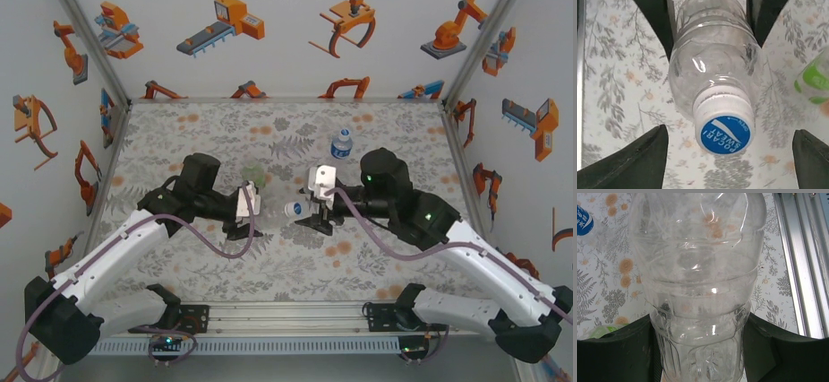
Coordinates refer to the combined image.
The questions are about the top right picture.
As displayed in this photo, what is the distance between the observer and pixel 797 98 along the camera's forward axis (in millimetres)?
495

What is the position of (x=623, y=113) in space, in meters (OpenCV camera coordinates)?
(-0.110, 0.026, 0.446)

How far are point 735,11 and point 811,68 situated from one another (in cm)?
23.0

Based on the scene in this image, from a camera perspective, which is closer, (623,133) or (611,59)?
(623,133)

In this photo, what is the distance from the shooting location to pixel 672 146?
44.0 centimetres

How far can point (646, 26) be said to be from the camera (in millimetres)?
496

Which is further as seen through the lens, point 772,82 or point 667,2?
point 772,82

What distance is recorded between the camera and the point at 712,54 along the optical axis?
0.17m

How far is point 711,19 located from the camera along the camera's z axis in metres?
0.20

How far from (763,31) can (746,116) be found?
11.0 centimetres

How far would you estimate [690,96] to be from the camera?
6.86 inches

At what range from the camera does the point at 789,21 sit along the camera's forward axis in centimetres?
54.1

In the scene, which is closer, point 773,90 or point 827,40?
point 773,90

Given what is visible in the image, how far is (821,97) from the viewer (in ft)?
1.45

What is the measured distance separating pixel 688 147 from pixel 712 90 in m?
0.30

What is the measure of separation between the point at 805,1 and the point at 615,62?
14.05 inches

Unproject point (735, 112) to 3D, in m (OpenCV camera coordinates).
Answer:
(0.015, 0.009, 0.145)

